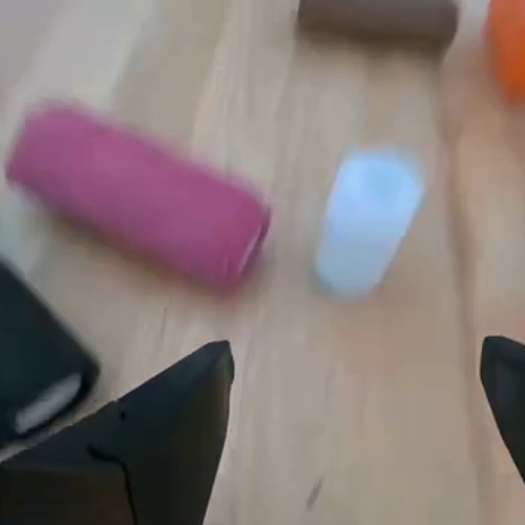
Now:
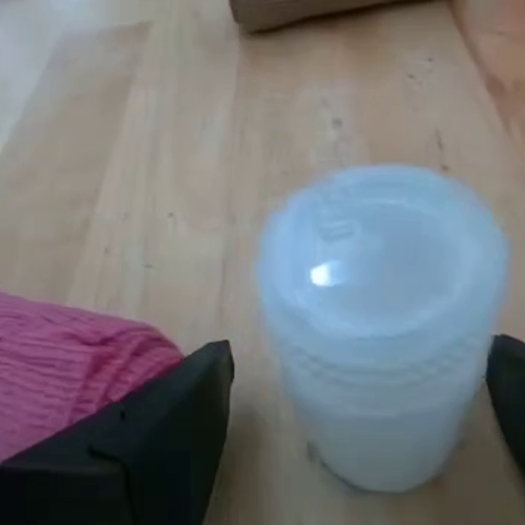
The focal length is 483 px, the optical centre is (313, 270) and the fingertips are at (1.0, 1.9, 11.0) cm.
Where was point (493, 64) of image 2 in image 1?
[447, 115]
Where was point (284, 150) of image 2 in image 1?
[312, 128]
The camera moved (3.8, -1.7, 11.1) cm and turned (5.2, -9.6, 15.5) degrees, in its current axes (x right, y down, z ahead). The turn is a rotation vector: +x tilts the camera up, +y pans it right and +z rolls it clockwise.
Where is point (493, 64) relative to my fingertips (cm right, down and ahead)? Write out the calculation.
In image 1: (447, 115)
Lens distortion: small
Corrected for the turn = (447, 115) rotated by (-5.2, 9.6, -15.5) degrees = (490, 113)
Parallax in y = 113 - 64 = 49 px
Pixels from centre = 113 - 270 = -157 px
Depth = (focal length * move down - pixels from centre * move ahead) / parallax = (483 * (-1.7) - (-157) * 11.1) / 49 = (-821.1 - (-1742.7)) / 49 = 921.6 / 49 = 18.8 cm
Right of the camera = (x - centre x) * depth / focal length = (493 - 313) * 18.8 / 483 = 7.0 cm
Down from the camera = (y - centre y) * depth / focal length = (64 - 270) * 18.8 / 483 = -8.0 cm
Offset = (right, down, depth) - fingertips = (7.0, -8.0, 18.8) - (1.0, 1.9, 11.0) = (6.0, -9.9, 7.8) cm
Would closing now pinch that exact spot? no
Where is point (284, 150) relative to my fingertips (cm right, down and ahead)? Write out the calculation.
In image 1: (312, 128)
Lens distortion: small
Corrected for the turn = (312, 128) rotated by (-5.2, 9.6, -15.5) degrees = (360, 168)
Parallax in x = 360 - 284 = 76 px
Pixels from centre = 360 - 313 = 47 px
Depth = (focal length * move right - pixels from centre * move ahead) / parallax = (483 * 3.8 - 47 * 11.1) / 76 = (1835.4 - 521.7) / 76 = 1313.7 / 76 = 17.3 cm
Right of the camera = (x - centre x) * depth / focal length = (284 - 313) * 17.3 / 483 = -1.0 cm
Down from the camera = (y - centre y) * depth / focal length = (150 - 270) * 17.3 / 483 = -4.3 cm
Offset = (right, down, depth) - fingertips = (-1.0, -4.3, 17.3) - (1.0, 1.9, 11.0) = (-2.0, -6.2, 6.3) cm
Would closing now pinch that exact spot? no
